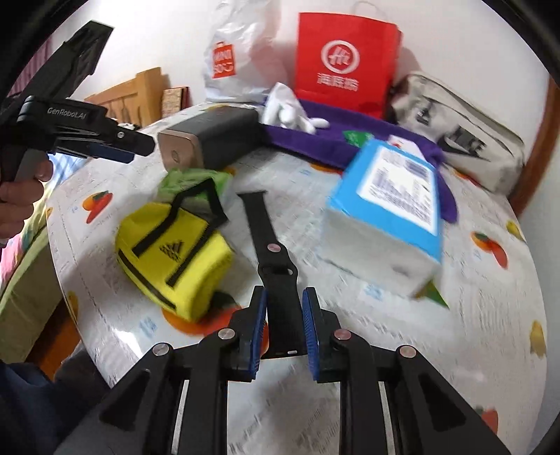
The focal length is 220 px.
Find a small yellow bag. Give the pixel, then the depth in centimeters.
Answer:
(175, 255), 15.1 centimeters

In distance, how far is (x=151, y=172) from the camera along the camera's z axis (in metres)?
0.25

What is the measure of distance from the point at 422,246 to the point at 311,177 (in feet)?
0.56

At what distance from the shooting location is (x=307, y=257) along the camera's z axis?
17.6cm

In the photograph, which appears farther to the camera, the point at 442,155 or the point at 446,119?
the point at 446,119

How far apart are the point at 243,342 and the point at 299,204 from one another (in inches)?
6.55

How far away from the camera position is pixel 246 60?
1.214 feet

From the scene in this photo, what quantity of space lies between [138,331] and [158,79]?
42.03 inches

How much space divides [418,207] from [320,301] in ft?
0.34

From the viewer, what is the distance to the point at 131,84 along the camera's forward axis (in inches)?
25.98

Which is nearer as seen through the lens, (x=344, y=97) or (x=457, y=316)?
(x=457, y=316)

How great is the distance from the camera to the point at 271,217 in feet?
0.68

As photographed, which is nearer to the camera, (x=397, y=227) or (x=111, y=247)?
(x=397, y=227)

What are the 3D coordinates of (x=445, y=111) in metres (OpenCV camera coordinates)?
(0.335, -0.265, 0.296)

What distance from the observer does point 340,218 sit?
0.14 m

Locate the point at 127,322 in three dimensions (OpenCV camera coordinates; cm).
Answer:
(-11.9, 6.4, 12.2)

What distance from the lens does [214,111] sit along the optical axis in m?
0.25

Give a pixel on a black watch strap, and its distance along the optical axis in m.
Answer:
[277, 266], 0.131 m

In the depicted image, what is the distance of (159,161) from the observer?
0.28 meters
